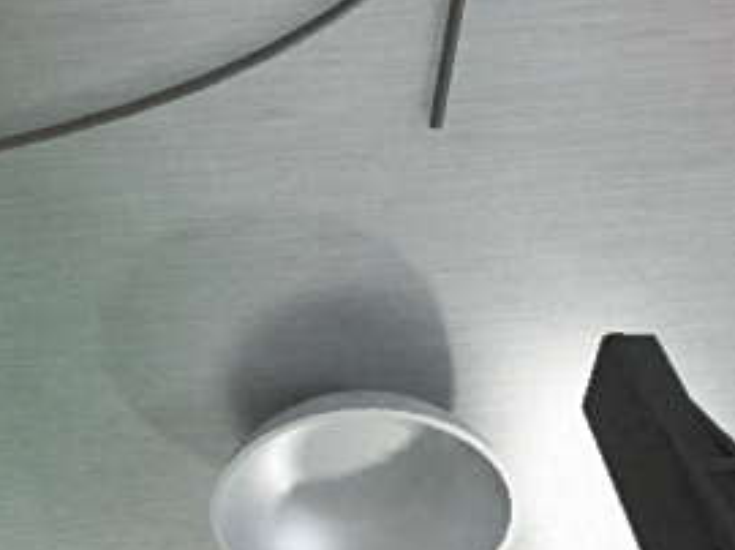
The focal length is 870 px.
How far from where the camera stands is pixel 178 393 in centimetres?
32.5

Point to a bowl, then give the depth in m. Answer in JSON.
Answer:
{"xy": [366, 505], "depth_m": 0.361}

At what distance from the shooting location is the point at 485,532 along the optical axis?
13.47 inches

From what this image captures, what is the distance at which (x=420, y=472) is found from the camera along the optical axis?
1.152 feet

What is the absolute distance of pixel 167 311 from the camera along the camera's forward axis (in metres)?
0.301

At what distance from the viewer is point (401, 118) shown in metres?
0.262

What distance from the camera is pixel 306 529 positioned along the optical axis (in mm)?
358

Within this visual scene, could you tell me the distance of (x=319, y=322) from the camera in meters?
0.308
